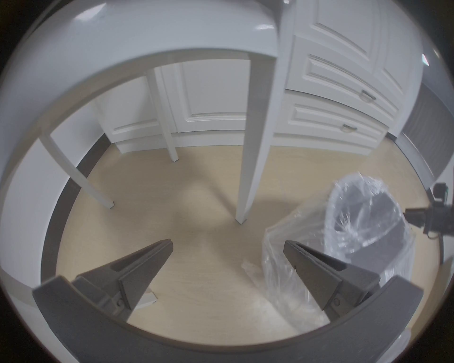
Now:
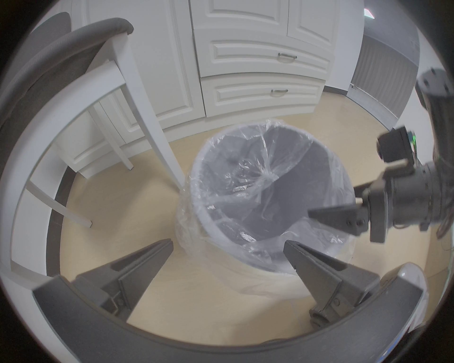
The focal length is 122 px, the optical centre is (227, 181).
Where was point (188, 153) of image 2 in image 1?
hidden
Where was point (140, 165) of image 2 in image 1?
[187, 161]
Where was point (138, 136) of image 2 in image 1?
[194, 129]
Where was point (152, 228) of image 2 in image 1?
[187, 241]
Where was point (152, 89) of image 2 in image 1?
[229, 83]
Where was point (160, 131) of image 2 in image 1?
[269, 149]
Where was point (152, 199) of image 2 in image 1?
[194, 206]
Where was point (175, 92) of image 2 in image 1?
hidden
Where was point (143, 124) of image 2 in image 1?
[258, 133]
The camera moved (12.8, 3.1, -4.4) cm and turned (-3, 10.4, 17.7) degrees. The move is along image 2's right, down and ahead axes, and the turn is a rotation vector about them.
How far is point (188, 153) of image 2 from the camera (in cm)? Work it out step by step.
In image 1: hidden, so can't triangulate
Depth ~ 51.8 cm
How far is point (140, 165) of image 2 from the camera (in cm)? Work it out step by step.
In image 1: (187, 161)
Lens distortion: too large to triangulate
Depth ~ 49.5 cm
